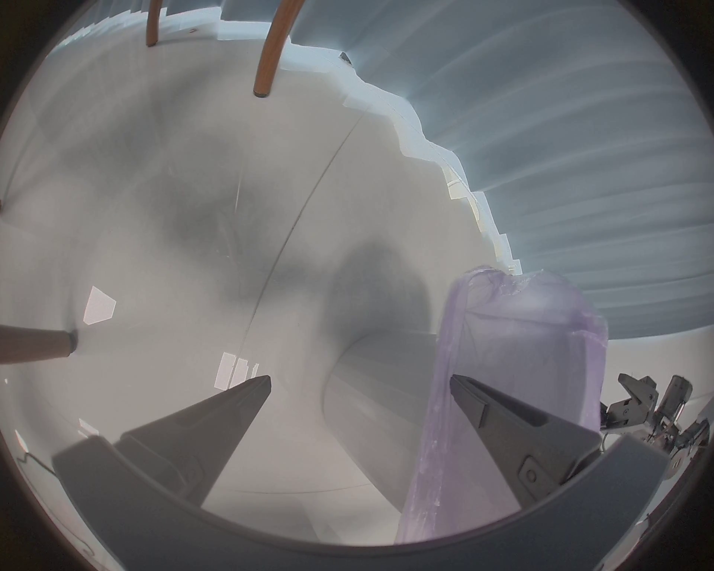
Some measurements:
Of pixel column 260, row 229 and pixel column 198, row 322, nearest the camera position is pixel column 198, row 322.
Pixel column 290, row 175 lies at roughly 23.4 centimetres from the camera.
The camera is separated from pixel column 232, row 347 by 18.2 centimetres.
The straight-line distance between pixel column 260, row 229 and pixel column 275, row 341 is 13.2 centimetres.
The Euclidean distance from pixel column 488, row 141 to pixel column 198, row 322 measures 71.4 centimetres.
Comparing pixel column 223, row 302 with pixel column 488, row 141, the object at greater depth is pixel column 488, row 141.
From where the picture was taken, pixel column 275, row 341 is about 20.7 centimetres away.
